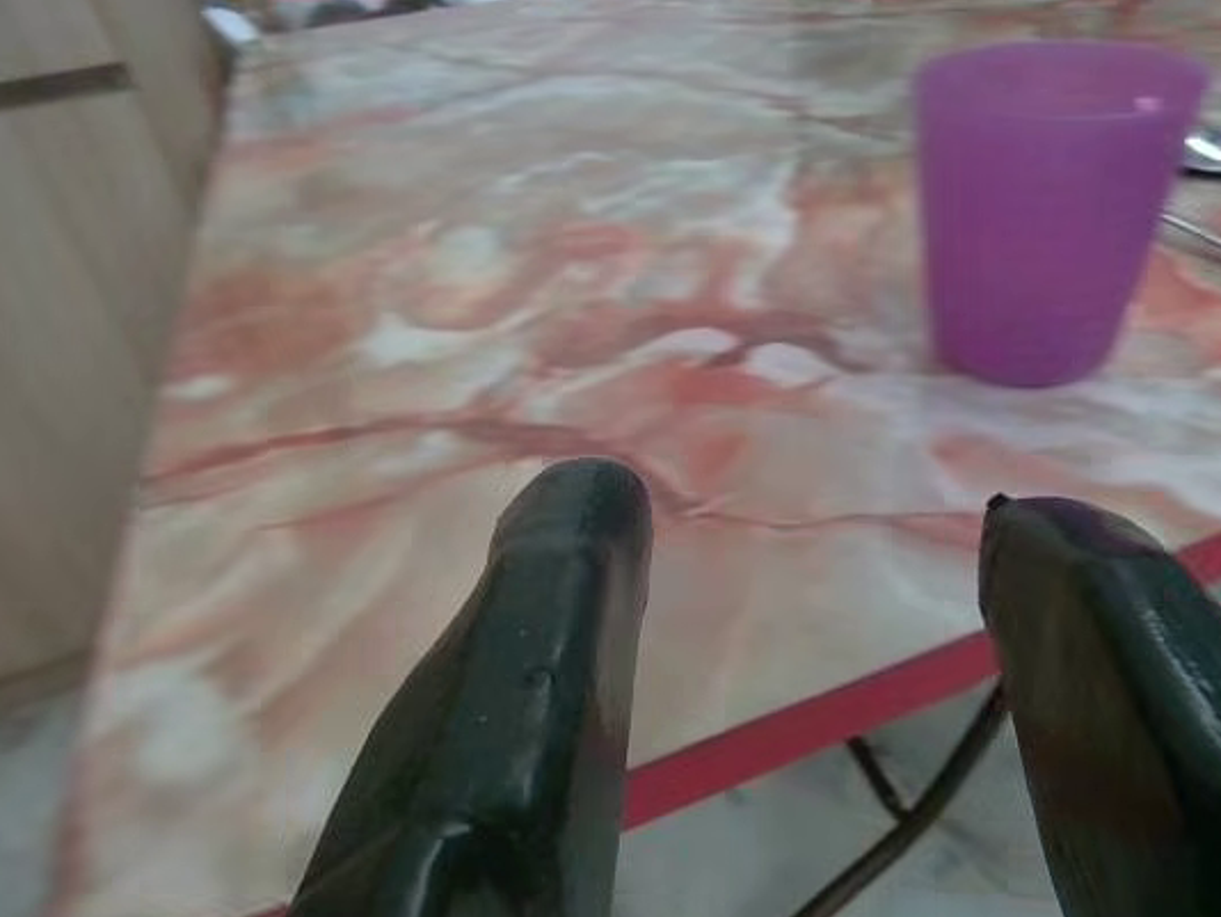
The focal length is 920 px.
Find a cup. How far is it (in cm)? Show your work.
Pixel: (1050, 206)
Edges: (920, 214), (1162, 214)
Size in the image = 1162 - 920 = 242 px
Physical size: about 6.2 cm
Depth = focal length * physical size / size in the image = 920 * 6.2 / 242 = 23.6 cm
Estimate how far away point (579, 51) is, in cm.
67.4
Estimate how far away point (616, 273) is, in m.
0.353
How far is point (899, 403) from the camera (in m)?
0.266
